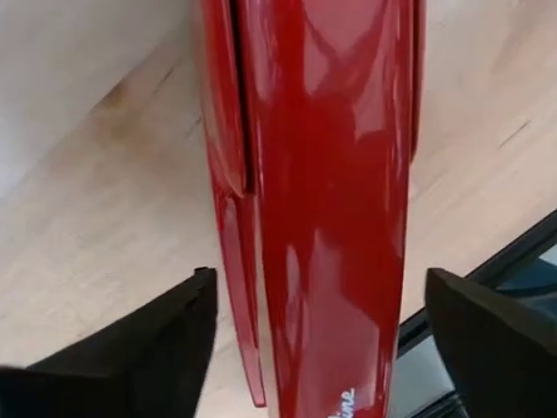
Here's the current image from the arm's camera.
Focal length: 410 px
What depth does the camera see the red stapler at pixel [322, 178] at? Measure in metres. Roughly is fine. Use a full sentence. The distance from the camera to the red stapler at pixel [322, 178] is 0.07 meters.
Along the viewing direction, how far away is the point at [520, 376]? Measure in metres. Roughly is fine. Use a full sentence. The camera's distance to the point at [520, 376] comes out to 0.07 meters.
Which has more distance from the camera: the point at [5, 190] or the point at [16, 354]? Use a full sentence. Looking at the point at [16, 354] and the point at [5, 190], the one further back is the point at [16, 354].
which one closer to camera, the point at [172, 50] or the point at [234, 124]? Use a full sentence. From the camera's viewpoint, the closer of the point at [172, 50] and the point at [234, 124] is the point at [234, 124].
What's the depth of the point at [5, 20] in this frame? Measure in metres. Roughly is fine. Use a full sentence. The point at [5, 20] is at a depth of 0.09 meters.
I need the actual distance from the point at [328, 326] to the red stapler at pixel [322, 178], not the on-screen one. Measure in metres. Roughly is fine. Use a full sentence. The point at [328, 326] and the red stapler at pixel [322, 178] are 0.03 meters apart.
What's the depth to the point at [328, 326]? Measure in metres. Roughly is fine. Use a full sentence. Seen from the camera, the point at [328, 326] lies at a depth of 0.08 meters.
